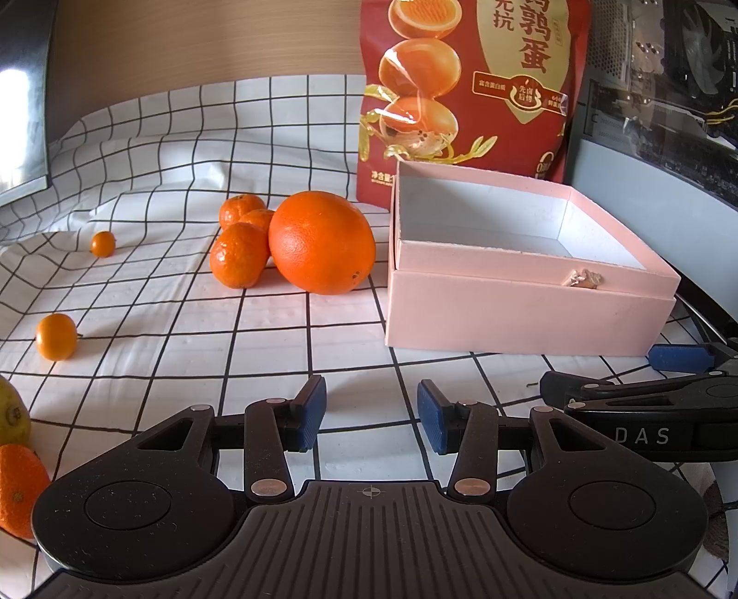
Question: How much is the width of the large orange at pixel <321, 240>? Report lengths in inches.
Answer: 2.7 inches.

Question: Estimate the distance from the camera to the large orange at pixel <321, 240>. Report lengths in inches.
Answer: 8.2 inches.

Question: What's the length of the vector from the large orange at pixel <321, 240> to the pink box at pixel <485, 248>? Report lengths in inches.
Answer: 3.8 inches.

Question: Which sits further from the lens, the red snack bag or the pink box?
Answer: The red snack bag.

